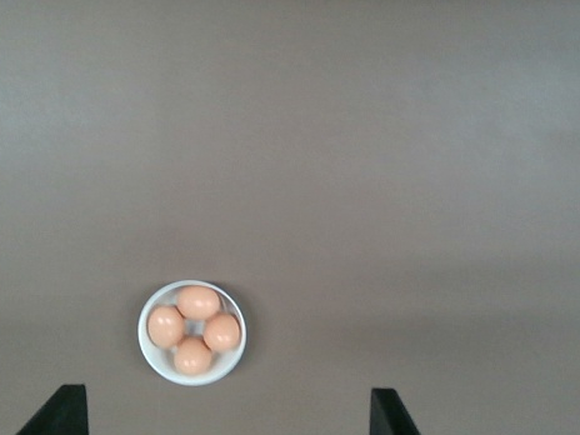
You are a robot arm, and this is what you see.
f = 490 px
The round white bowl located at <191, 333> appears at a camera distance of 55.7 cm.
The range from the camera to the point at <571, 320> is 62.4 cm.
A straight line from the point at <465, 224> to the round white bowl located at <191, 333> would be 35.3 cm long.
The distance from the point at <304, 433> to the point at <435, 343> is 20.0 cm.
